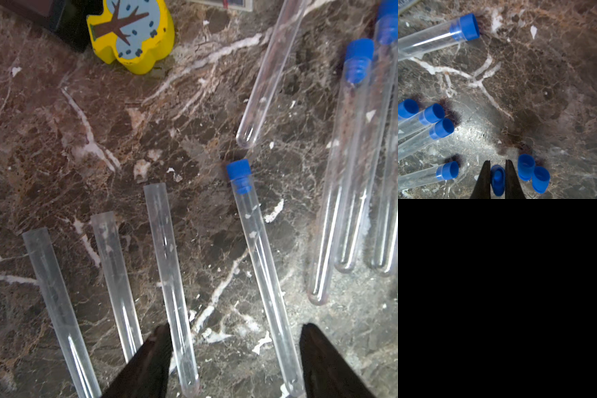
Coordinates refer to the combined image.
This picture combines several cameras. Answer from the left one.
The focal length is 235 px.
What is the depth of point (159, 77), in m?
0.17
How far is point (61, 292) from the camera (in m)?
0.19
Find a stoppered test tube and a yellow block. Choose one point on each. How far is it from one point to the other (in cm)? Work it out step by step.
Stoppered test tube: pixel (259, 259), depth ≈ 16.9 cm
Yellow block: pixel (136, 58), depth ≈ 15.5 cm
Difference across the image ≈ 15.2 cm
Depth difference = 16.9 - 15.5 = 1.4 cm
Total distance = √(difference across the image² + depth difference²) = √(15.2² + 1.4²) = 15.3 cm
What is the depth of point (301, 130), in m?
0.16
